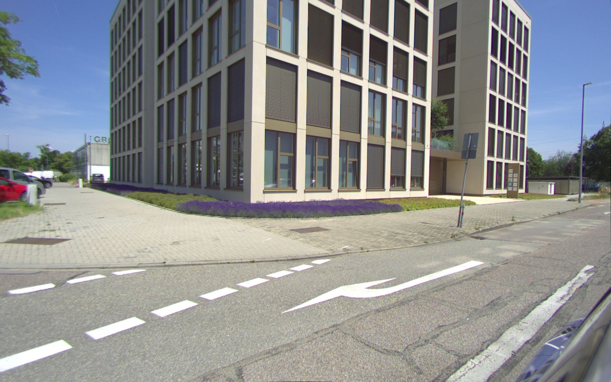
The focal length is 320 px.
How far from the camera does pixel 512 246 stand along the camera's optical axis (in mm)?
8412

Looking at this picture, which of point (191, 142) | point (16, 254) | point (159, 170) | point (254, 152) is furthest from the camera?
point (159, 170)

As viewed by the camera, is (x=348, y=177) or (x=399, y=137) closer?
(x=348, y=177)

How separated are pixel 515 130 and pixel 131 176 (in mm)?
46094

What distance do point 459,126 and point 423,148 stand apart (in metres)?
13.5

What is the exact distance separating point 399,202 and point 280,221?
10.2 metres

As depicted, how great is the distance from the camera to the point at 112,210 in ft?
43.9

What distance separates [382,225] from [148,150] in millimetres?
27452

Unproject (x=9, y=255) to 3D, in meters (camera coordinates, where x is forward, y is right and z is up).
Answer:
(6.32, -5.85, -1.32)

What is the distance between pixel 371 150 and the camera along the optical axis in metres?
21.5

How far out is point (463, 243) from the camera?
8974 mm

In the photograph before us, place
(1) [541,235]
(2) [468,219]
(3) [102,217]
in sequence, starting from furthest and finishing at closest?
1. (2) [468,219]
2. (3) [102,217]
3. (1) [541,235]

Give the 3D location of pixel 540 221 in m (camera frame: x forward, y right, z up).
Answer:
(14.41, 10.91, -1.51)

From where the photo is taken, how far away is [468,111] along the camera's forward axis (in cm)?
3507

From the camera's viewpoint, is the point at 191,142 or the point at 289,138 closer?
the point at 289,138

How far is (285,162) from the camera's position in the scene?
17395 mm

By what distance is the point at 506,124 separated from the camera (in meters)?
37.1

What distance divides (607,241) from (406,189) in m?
15.2

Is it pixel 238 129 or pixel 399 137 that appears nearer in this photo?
pixel 238 129

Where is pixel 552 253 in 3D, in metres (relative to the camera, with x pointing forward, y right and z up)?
(7.35, 5.85, -1.48)

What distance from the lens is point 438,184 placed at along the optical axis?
35.5 metres

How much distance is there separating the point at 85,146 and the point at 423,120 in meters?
63.6

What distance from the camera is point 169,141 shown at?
25136 mm
